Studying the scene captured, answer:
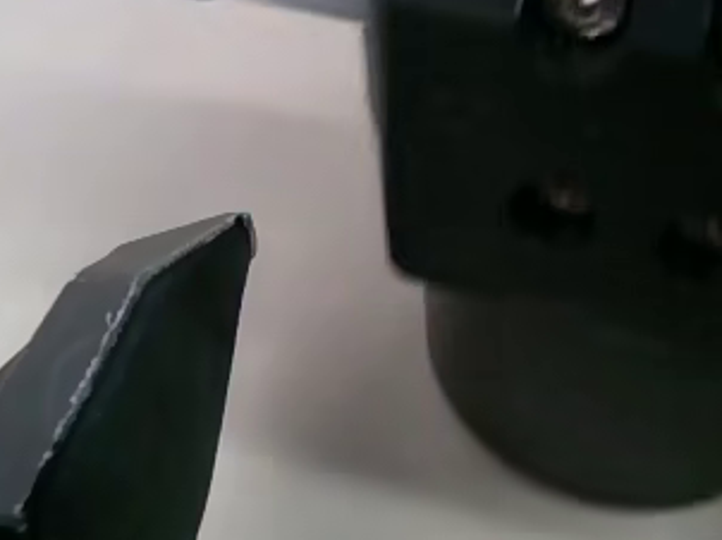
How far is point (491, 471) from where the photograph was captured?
10.3 centimetres

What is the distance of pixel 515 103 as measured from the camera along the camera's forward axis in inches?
2.53

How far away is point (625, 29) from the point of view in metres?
0.057

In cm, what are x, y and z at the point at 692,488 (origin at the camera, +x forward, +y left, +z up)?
(9.6, -3.4, -2.3)

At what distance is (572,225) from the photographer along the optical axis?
7.1cm

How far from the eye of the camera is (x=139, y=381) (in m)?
0.073

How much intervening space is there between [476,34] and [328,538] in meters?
0.057

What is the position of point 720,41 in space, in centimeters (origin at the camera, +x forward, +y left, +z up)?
(5.5, -2.2, 1.4)

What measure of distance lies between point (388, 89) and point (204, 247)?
1.02 inches

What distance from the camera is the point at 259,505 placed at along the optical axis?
10.2 cm

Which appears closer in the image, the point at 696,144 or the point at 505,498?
the point at 696,144

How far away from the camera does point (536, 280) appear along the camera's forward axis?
7.5 cm

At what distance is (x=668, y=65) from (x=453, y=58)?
0.58 inches

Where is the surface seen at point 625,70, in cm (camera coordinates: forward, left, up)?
(5.9, -1.7, 1.3)

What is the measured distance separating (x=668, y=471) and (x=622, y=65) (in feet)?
0.166

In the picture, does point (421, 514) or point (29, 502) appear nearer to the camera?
point (29, 502)

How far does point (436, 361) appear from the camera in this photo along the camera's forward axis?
0.354 feet

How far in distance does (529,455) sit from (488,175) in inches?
1.64

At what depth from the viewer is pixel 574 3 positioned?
59 mm
